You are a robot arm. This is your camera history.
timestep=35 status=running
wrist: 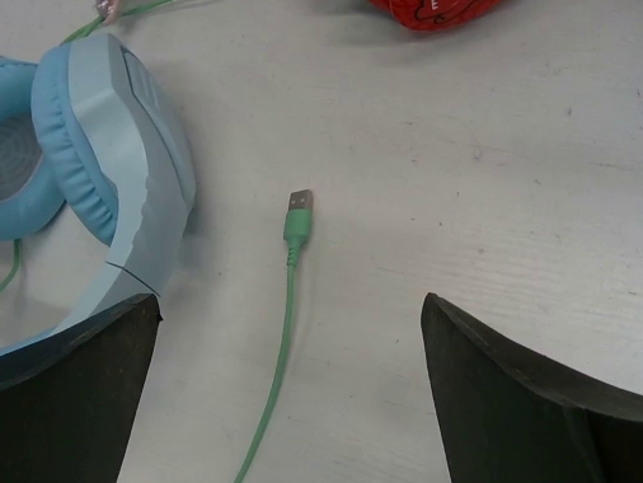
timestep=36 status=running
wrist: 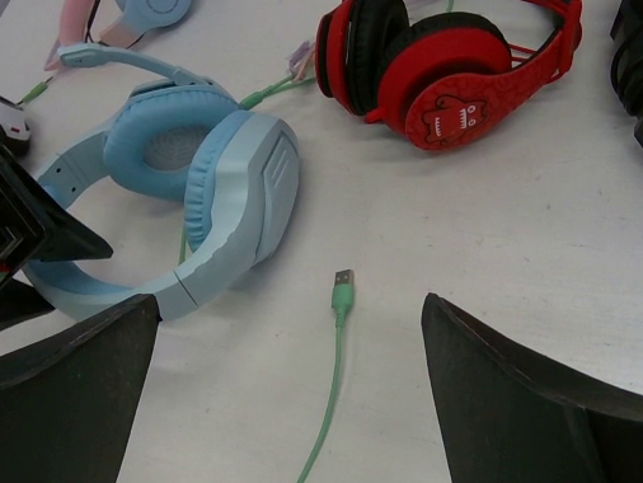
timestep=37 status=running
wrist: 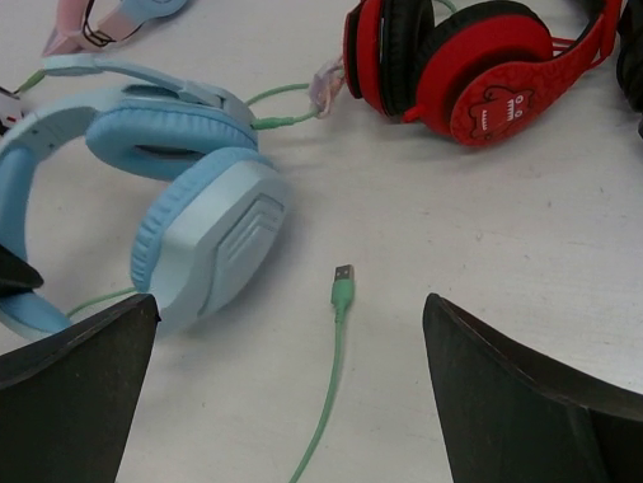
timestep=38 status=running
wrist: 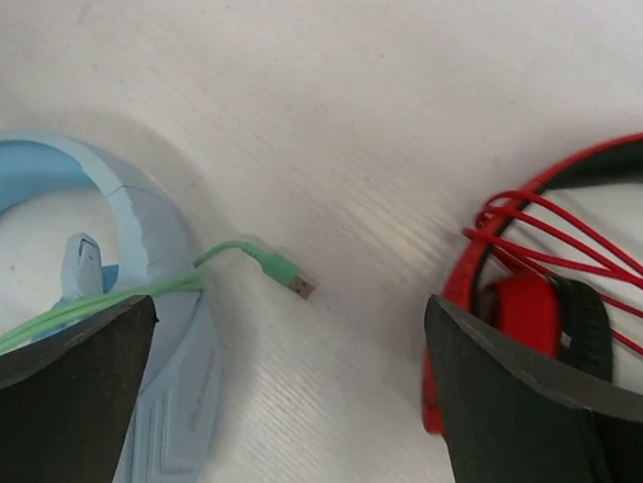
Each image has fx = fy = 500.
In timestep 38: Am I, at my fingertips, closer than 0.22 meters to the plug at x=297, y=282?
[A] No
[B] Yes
B
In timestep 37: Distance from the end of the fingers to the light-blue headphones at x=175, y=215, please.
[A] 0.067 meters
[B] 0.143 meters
B
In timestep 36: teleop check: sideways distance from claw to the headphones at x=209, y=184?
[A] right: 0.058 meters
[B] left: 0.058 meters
B
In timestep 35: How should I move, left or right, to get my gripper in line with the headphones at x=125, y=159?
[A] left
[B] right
A
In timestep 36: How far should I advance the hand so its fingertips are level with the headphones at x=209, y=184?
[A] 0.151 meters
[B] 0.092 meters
A
